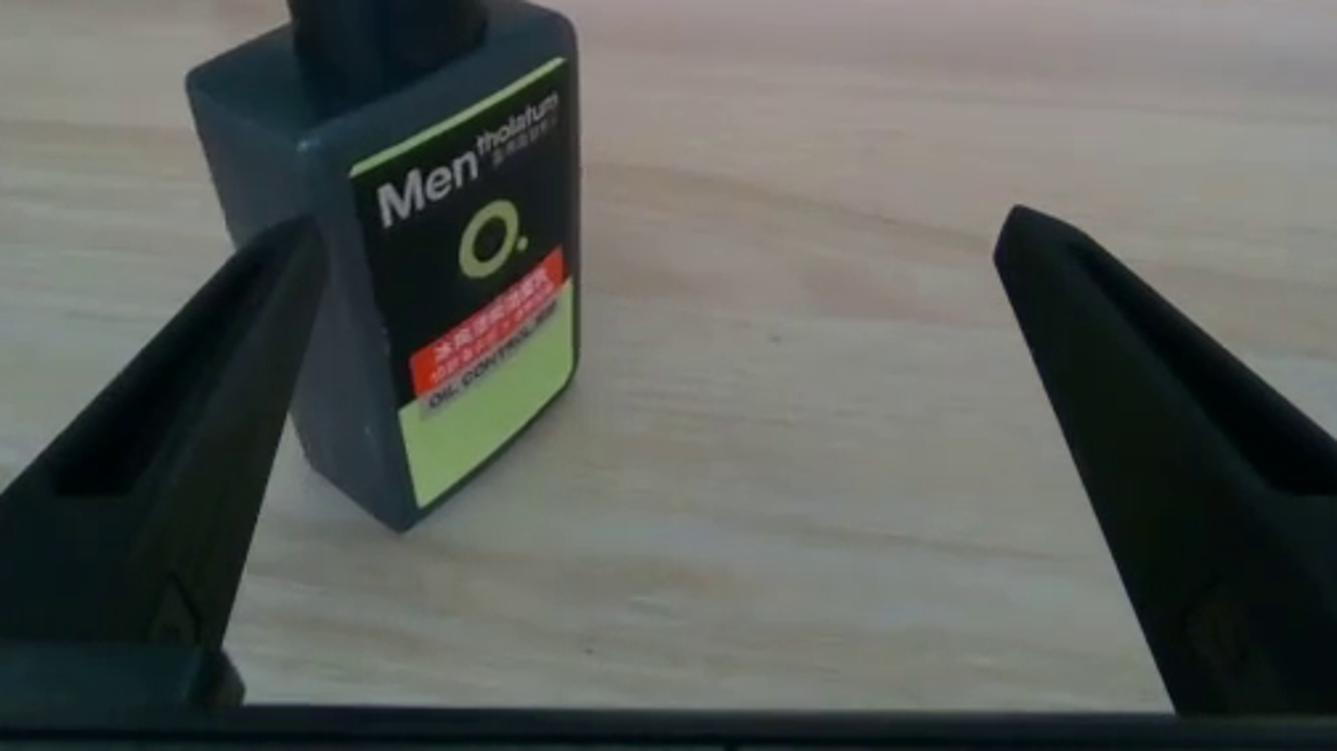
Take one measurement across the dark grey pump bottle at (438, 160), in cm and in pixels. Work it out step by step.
Physical span ≈ 6.9 cm
Edge pixels: (207, 166), (578, 157)
Span in the image = √((578 − 207)² + (166 − 157)²) = 371 px
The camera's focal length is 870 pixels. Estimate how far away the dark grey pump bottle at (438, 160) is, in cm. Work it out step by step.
Depth = focal length × physical span ÷ span in the image = 870 × 6.9 ÷ 371 = 16.2 cm
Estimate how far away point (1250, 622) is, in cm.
7.5
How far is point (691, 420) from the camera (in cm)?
21.4
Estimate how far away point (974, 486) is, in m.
0.202
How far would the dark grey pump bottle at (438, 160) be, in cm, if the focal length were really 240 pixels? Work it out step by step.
Depth = focal length × physical span ÷ span in the image = 240 × 6.9 ÷ 371 = 4.5 cm
